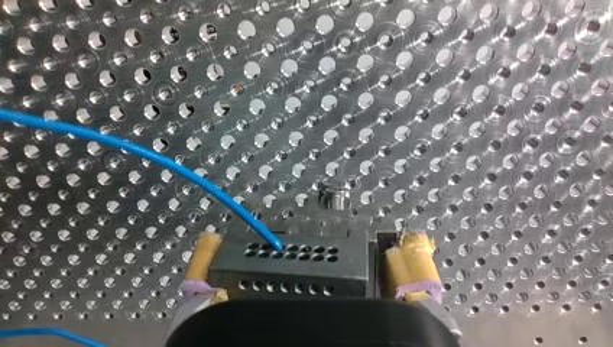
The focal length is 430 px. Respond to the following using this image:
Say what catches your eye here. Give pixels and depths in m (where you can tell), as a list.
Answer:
- short post (333,197): 0.247 m
- black connector (289,268)

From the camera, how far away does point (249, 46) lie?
227 mm

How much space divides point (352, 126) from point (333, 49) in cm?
4.3

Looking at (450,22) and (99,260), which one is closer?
(450,22)

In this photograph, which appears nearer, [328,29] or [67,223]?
[328,29]

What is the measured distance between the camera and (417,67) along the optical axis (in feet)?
0.748

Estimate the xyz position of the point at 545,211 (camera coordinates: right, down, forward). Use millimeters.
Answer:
(143, 16, 264)

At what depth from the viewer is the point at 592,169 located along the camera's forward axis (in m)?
0.251

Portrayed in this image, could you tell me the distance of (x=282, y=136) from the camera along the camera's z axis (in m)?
0.248

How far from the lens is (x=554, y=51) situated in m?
0.222

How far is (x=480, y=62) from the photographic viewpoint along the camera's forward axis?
0.741 ft

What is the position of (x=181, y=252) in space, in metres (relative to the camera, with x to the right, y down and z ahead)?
(-0.084, 0.044, 0.288)

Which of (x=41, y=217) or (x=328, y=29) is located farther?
(x=41, y=217)

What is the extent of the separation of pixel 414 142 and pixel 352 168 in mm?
38

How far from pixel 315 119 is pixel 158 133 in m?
0.091

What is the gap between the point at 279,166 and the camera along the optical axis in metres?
0.257

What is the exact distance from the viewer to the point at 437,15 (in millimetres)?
216

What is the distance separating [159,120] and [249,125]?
0.166 feet
